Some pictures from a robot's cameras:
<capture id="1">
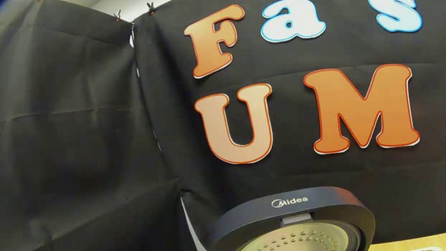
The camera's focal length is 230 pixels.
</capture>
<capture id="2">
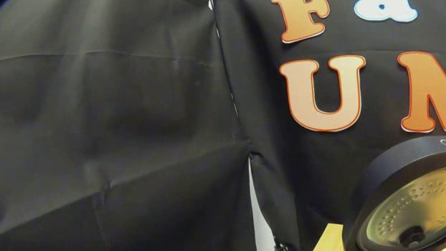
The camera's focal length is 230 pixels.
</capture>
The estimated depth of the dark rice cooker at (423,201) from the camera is nineteen centimetres.
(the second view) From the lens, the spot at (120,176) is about fifty-three centimetres away.
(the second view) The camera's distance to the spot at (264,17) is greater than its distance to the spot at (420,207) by seventy-four centimetres.
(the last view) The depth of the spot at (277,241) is ninety-nine centimetres.
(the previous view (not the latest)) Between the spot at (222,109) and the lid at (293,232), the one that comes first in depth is the lid at (293,232).
